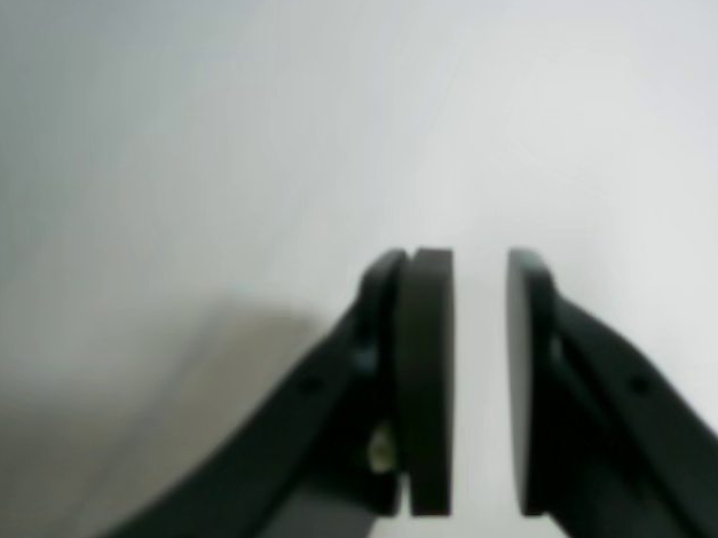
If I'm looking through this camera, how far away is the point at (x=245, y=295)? 20.8 cm.
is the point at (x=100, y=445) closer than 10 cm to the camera No.
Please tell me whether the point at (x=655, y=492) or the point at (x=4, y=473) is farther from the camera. The point at (x=4, y=473).
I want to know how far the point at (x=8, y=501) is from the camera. 20.0 cm.
